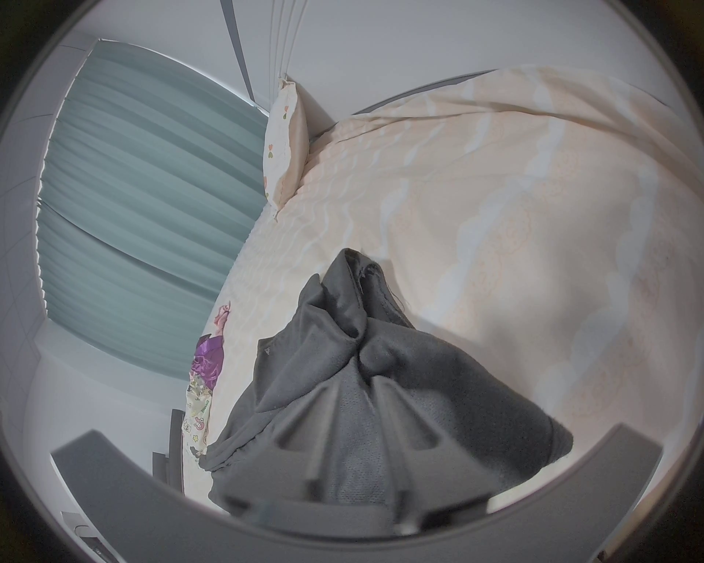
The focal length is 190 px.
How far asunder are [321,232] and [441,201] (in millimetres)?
199

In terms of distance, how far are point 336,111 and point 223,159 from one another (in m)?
1.22

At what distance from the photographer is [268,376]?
0.18m

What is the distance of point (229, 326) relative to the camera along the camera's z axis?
0.54 meters

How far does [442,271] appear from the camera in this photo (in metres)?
0.11

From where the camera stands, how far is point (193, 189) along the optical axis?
43.59 inches

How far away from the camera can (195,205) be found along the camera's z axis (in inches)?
46.11

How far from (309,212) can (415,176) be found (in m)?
0.25

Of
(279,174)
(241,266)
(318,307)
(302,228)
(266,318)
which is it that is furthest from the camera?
(241,266)

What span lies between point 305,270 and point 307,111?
0.61 metres

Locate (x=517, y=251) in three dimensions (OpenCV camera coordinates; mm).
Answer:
(83, -15, 74)

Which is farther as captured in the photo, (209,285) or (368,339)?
(209,285)

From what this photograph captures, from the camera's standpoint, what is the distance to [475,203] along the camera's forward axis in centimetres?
9.7

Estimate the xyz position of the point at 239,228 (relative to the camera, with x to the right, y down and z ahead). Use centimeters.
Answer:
(-92.4, -44.7, 141.9)

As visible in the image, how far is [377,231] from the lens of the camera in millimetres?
173

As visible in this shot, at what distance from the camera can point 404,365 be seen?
0.09 m

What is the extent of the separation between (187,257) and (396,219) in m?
1.88

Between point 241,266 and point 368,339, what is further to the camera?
point 241,266

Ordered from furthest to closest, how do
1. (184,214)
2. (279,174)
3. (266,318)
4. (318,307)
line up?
(184,214), (279,174), (266,318), (318,307)

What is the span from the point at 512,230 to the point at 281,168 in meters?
0.60

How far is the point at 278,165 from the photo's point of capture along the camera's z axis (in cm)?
50.3

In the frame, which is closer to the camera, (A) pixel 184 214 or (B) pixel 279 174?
(B) pixel 279 174

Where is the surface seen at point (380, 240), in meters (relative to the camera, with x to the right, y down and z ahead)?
(0.028, -0.037, 0.169)
